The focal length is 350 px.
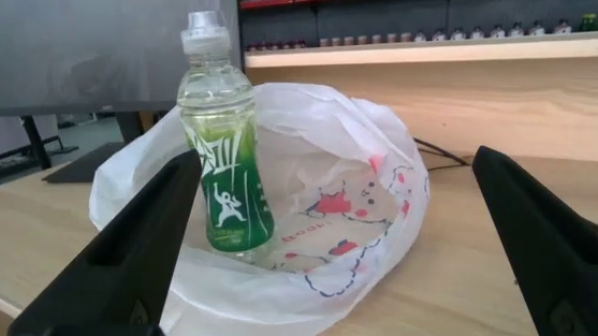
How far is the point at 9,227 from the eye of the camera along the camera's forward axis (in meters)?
0.53

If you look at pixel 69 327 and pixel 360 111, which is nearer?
pixel 69 327

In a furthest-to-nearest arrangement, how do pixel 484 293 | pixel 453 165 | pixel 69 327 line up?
pixel 453 165 > pixel 484 293 > pixel 69 327

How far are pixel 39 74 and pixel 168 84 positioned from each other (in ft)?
0.98

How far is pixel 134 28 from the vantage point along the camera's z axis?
633 mm

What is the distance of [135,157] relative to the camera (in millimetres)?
320

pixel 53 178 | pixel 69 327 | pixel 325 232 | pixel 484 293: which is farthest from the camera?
pixel 53 178

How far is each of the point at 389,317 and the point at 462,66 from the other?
40.5cm

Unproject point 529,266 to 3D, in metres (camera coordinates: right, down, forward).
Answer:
(0.060, 0.026, 0.088)

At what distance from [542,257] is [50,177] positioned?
0.82 meters

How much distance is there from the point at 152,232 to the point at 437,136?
567 millimetres

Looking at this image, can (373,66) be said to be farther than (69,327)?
Yes

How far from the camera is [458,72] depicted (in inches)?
20.74

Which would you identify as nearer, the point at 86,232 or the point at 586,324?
the point at 586,324

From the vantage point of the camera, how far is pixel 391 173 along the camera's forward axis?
1.338 ft

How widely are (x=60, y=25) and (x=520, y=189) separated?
0.81 metres

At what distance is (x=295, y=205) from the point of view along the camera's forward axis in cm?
46.2

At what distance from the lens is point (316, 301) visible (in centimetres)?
27.4

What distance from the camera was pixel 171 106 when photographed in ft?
2.08

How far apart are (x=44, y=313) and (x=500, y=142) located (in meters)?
0.60

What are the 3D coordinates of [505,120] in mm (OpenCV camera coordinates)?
(317, -73, 527)

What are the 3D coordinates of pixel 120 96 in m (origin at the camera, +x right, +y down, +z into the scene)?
(-0.324, -0.131, 0.659)

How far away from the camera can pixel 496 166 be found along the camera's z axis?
0.348 ft
